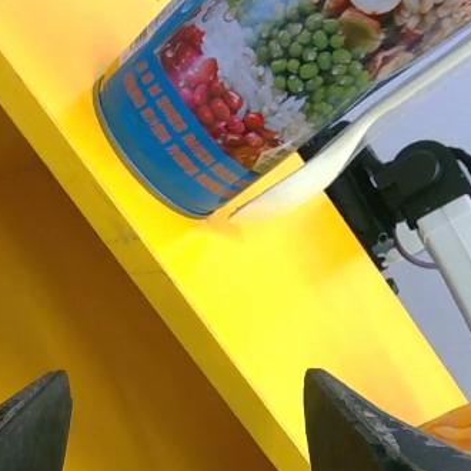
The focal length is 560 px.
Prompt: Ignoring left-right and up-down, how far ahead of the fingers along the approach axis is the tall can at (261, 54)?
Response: 0.077 meters

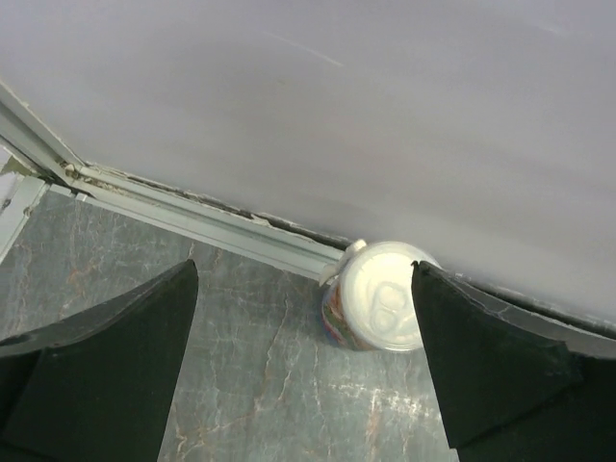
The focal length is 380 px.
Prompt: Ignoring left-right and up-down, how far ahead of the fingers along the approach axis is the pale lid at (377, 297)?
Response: 0.028 meters

